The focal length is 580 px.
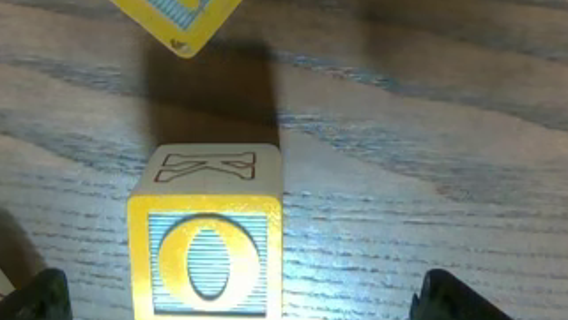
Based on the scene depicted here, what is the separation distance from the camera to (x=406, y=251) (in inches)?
5.77

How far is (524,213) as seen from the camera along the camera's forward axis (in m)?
0.143

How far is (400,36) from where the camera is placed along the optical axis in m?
0.128

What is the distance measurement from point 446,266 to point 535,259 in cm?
2.1

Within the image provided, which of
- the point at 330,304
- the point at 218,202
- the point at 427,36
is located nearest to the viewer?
the point at 218,202

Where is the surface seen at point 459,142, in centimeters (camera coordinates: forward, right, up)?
(13.7, 4.0, 0.4)

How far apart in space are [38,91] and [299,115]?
6.2cm

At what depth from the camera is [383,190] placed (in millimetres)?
141

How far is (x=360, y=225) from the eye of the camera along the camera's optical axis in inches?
5.67

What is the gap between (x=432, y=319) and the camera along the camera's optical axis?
0.286ft

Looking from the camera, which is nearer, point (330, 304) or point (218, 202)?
point (218, 202)

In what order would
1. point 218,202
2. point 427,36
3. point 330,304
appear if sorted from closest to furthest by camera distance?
1. point 218,202
2. point 427,36
3. point 330,304

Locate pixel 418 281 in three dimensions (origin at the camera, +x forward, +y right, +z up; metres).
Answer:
(0.149, 0.033, -0.030)

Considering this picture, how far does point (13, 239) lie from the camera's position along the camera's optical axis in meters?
0.144

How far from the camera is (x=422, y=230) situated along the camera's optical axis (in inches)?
5.70

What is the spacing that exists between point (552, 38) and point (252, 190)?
0.248ft

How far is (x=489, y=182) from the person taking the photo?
0.461 feet

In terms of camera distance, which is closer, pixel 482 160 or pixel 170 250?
pixel 170 250

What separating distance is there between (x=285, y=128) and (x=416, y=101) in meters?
0.031

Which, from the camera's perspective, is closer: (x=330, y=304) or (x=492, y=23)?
(x=492, y=23)

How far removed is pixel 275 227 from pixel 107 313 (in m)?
0.067

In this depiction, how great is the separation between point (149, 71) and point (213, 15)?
0.128 ft

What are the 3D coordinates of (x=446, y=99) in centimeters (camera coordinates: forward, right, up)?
(13.4, 3.7, 1.4)
